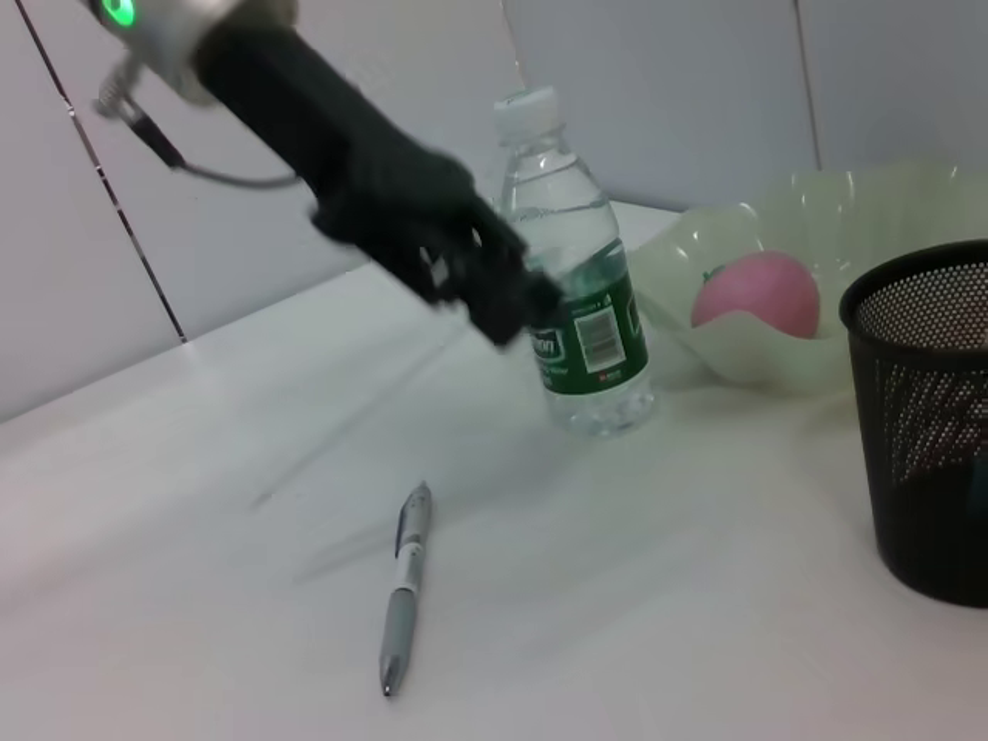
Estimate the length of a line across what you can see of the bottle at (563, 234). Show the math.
True size ≈ 17.9 cm
Edge pixels: (529, 91), (610, 433)
Apparent size = √((610 - 529)² + (433 - 91)²) = 351 px
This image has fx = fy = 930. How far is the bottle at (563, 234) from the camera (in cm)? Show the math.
Depth = focal length × true size / apparent size = 930 × 17.9 / 351 = 47.4 cm
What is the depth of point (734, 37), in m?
0.65
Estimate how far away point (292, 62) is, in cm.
37.8
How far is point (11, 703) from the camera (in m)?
0.44
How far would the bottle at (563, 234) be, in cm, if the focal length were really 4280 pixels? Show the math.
Depth = focal length × true size / apparent size = 4280 × 17.9 / 351 = 218.3 cm
